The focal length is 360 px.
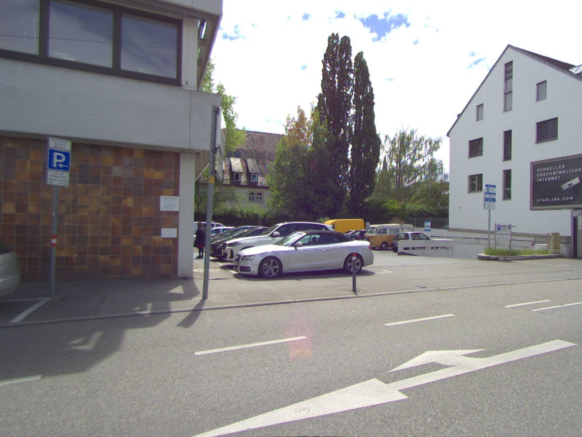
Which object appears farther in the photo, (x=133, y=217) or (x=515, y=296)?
(x=133, y=217)

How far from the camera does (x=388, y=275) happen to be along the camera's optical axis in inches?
418

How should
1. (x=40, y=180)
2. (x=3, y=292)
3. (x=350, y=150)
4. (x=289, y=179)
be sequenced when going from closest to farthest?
(x=3, y=292) → (x=40, y=180) → (x=289, y=179) → (x=350, y=150)

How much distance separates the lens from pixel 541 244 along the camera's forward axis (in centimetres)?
1981

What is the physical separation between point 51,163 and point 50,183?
410mm

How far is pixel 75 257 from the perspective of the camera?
9.40m

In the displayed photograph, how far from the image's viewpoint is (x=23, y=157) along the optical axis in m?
9.04

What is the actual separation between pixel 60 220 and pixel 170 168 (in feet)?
9.50

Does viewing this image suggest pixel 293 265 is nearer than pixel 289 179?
Yes

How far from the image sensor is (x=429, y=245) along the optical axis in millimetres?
26145

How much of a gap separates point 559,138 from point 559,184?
28.1ft

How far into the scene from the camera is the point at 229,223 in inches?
1637

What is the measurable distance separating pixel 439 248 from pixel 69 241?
75.2 feet

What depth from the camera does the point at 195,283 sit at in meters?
9.15

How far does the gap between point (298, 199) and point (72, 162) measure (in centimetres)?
3797

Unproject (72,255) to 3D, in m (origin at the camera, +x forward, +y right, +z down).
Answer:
(9.36, -5.48, 0.90)

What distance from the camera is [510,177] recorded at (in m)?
28.9

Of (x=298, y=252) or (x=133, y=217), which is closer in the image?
(x=133, y=217)

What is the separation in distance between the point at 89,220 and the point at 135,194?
4.07 ft

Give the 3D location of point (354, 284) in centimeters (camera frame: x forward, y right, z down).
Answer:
(883, 159, 158)

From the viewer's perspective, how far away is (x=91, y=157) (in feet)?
31.1

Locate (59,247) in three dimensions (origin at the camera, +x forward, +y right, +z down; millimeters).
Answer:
(9255, -5735, 694)

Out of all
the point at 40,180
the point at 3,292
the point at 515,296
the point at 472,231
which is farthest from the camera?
the point at 472,231
